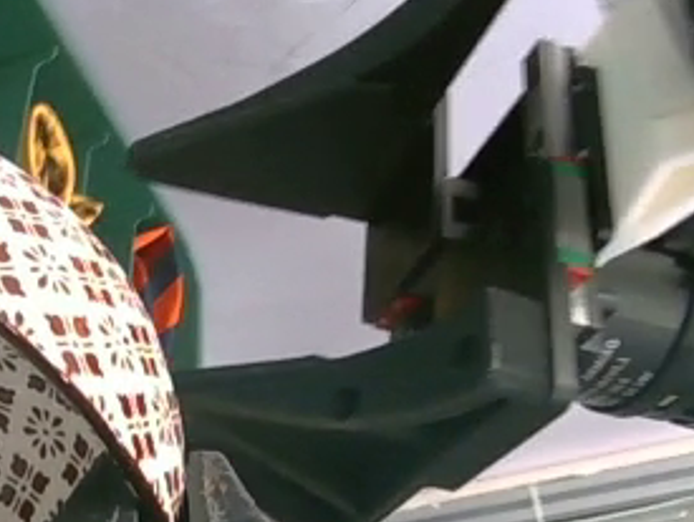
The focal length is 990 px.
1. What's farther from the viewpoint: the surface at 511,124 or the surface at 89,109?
surface at 89,109
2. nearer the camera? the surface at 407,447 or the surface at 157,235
surface at 407,447
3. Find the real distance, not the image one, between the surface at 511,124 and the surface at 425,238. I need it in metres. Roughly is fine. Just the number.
0.04
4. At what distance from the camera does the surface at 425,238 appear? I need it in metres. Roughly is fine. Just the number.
0.28
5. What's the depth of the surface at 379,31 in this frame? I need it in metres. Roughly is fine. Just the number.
0.28
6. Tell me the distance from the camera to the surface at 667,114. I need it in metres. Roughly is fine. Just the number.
0.20
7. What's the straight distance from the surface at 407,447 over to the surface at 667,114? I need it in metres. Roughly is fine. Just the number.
0.08
